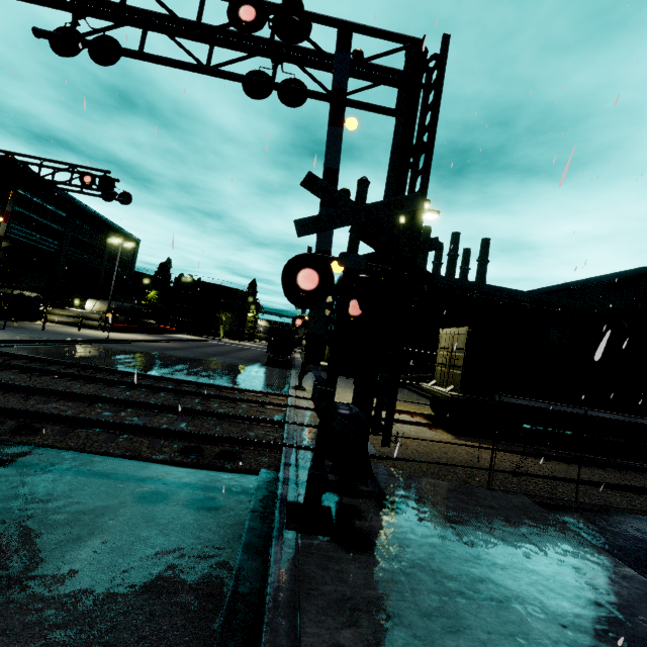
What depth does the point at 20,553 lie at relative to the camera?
3.58 m

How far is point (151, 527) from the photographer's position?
14.4 feet

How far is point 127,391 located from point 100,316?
33830 mm

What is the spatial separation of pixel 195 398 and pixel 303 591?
9.44 meters

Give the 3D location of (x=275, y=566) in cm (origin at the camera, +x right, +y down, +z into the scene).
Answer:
(-54, 271, 361)

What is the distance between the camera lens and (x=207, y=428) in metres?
8.62

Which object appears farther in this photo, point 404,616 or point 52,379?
point 52,379

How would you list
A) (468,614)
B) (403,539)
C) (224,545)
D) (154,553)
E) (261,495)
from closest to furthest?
(468,614)
(154,553)
(224,545)
(403,539)
(261,495)

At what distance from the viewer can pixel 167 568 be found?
3707mm

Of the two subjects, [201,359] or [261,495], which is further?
[201,359]

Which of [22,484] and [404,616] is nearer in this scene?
[404,616]

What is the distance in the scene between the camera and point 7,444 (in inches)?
240

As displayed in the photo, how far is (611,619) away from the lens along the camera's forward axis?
3.69 m

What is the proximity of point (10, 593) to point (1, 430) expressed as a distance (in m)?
4.94

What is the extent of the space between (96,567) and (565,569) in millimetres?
6000

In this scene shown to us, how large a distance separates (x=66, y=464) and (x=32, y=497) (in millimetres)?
1168

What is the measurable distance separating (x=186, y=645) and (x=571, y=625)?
13.0 ft

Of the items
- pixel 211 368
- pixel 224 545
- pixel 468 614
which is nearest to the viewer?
pixel 468 614

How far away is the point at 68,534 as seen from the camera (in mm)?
3996

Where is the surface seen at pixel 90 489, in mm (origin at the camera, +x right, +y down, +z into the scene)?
(-3630, 2590, 5039)

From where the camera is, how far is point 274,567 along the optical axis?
359 cm

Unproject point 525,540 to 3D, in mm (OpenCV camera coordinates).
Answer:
(3207, 3448, 5145)

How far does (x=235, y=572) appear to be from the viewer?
372cm
